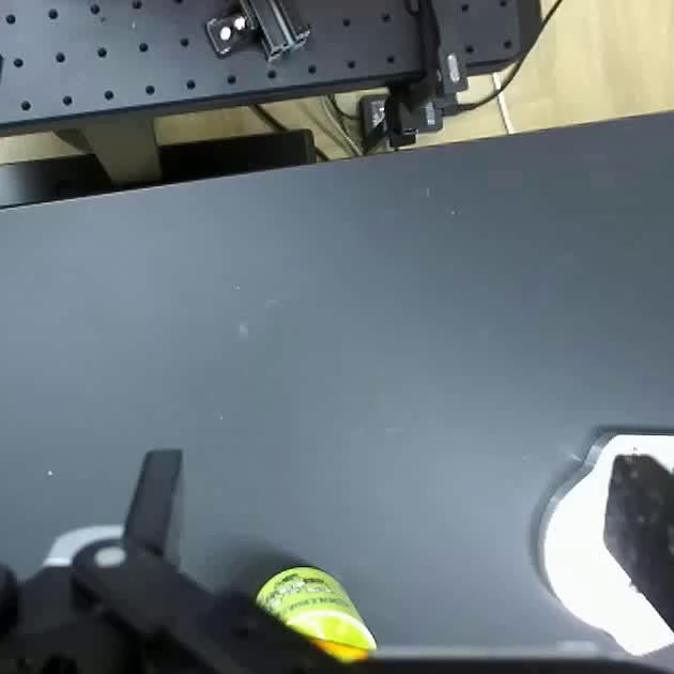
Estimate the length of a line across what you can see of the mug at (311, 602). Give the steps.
Real size: about 9.8 cm
Edge pixels: (271, 576), (376, 644)
Size in pixels = sqrt((376 - 271)^2 + (644 - 576)^2) = 125 px
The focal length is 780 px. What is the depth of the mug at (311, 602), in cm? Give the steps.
Depth = focal length * real size / size in pixels = 780 * 9.8 / 125 = 61.2 cm
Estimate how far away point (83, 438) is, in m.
0.628
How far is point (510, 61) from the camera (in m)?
0.603
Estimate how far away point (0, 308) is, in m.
0.608
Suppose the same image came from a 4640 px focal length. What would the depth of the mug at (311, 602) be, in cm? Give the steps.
Depth = focal length * real size / size in pixels = 4640 * 9.8 / 125 = 363.8 cm
